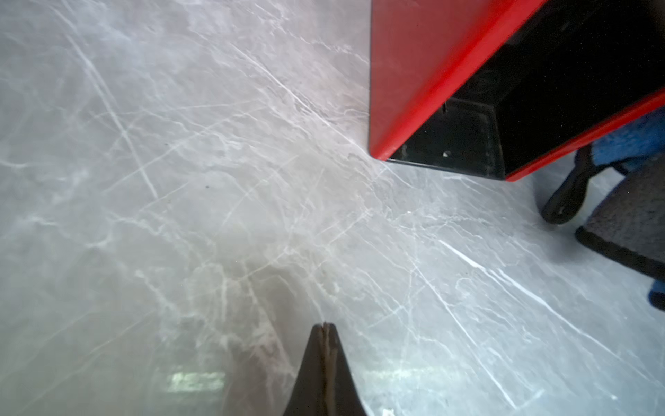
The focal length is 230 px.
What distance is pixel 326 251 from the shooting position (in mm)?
132

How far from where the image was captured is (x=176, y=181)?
13.0cm

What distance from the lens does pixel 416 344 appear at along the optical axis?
0.411 feet

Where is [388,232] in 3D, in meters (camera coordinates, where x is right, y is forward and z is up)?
(0.038, 0.141, -0.016)

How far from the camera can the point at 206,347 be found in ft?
0.361

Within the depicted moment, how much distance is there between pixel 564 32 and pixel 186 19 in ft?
0.776

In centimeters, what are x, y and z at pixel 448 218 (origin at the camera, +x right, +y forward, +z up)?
(7.9, 15.1, -0.9)

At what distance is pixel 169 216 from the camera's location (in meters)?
0.124

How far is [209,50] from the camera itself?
0.522ft

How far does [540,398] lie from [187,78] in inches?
10.73

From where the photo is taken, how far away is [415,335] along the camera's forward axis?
12.7cm

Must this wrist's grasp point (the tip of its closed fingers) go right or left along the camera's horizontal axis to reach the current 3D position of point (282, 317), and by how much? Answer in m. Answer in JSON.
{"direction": "left", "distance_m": 0.022}

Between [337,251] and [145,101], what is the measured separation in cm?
14.3

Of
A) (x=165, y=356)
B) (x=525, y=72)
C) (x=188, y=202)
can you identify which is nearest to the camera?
(x=165, y=356)

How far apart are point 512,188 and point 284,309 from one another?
0.173 metres

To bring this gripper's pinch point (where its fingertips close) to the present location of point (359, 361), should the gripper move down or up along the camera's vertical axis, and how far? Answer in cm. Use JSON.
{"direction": "down", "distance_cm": 2.4}

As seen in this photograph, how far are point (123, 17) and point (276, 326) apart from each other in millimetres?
211

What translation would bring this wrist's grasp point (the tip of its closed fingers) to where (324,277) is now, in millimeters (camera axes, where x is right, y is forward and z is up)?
(-1, 33, 13)

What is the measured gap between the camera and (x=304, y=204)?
138 mm

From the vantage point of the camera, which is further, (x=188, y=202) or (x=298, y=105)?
(x=298, y=105)

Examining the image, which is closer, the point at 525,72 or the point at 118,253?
the point at 118,253

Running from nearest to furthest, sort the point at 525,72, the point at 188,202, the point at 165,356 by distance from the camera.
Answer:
the point at 165,356
the point at 188,202
the point at 525,72

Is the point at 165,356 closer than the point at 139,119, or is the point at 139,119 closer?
the point at 165,356

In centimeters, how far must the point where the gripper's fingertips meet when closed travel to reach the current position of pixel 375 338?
4.1

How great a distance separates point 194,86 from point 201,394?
159 mm

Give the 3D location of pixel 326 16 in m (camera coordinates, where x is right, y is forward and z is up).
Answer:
(0.001, 0.186, 0.141)

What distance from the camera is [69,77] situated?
137mm
